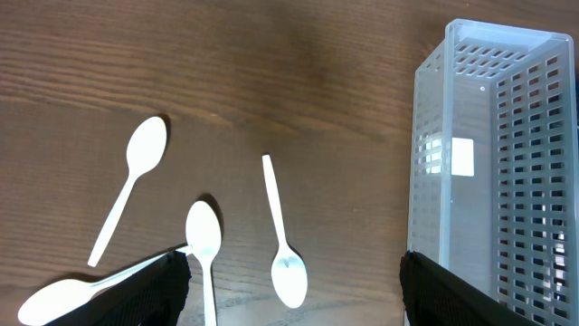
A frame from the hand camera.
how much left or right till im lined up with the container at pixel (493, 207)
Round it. Roughly 10 in to the right.
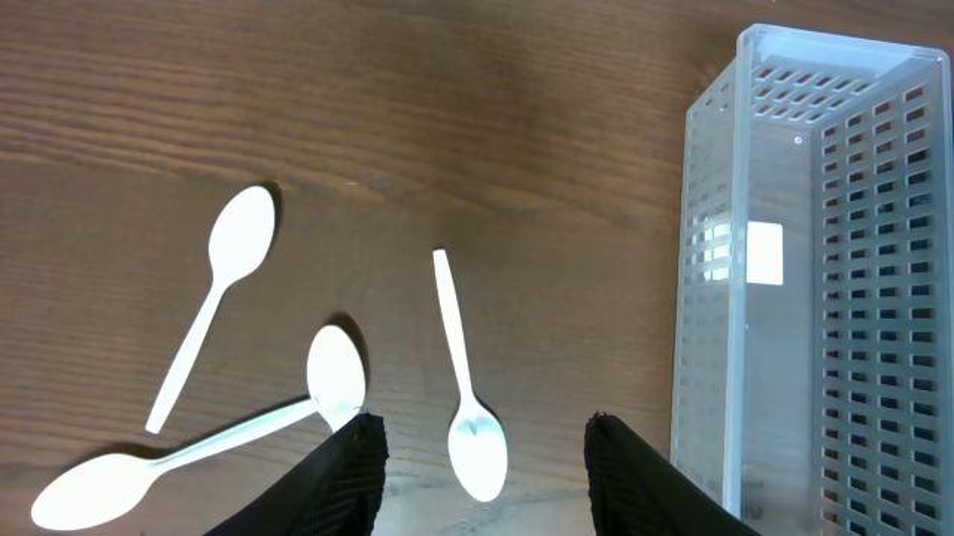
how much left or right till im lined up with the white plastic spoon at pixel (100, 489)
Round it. Roughly 9 in to the left.
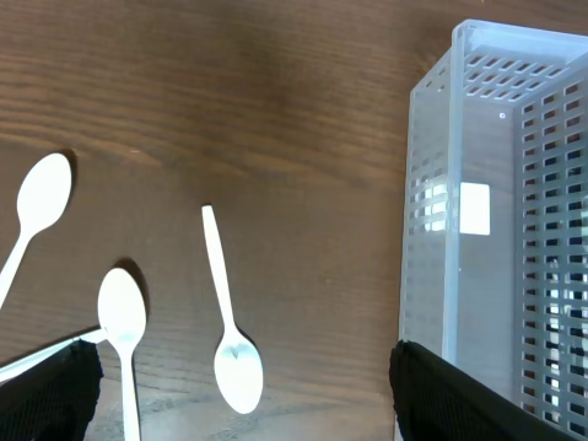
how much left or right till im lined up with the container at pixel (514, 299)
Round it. Roughly 9 in to the right.
